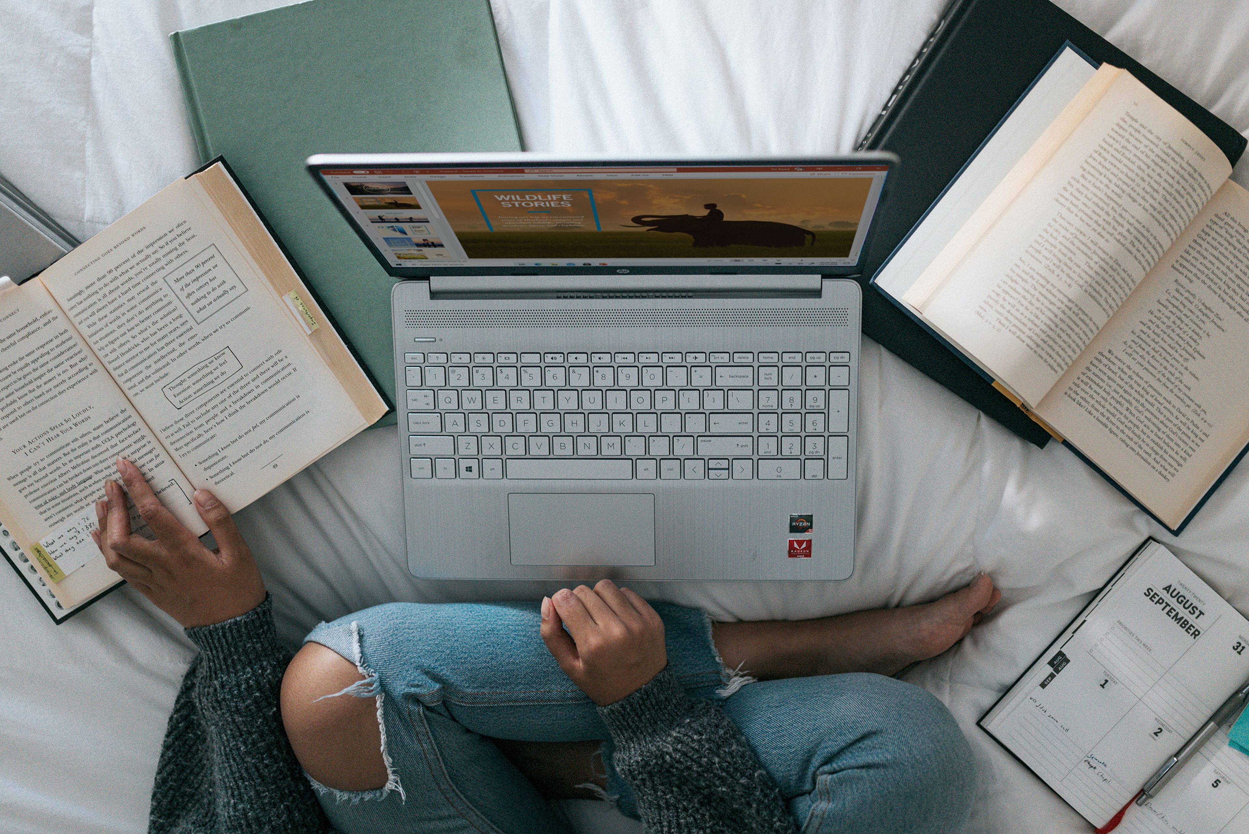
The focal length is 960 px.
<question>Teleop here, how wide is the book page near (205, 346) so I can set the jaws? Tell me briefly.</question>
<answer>Something like 139 millimeters.</answer>
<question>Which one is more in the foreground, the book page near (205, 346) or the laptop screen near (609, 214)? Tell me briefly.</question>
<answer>The laptop screen, by the look of it.</answer>
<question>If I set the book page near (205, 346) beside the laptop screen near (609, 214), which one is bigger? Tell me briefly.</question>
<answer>The laptop screen, in real size.</answer>
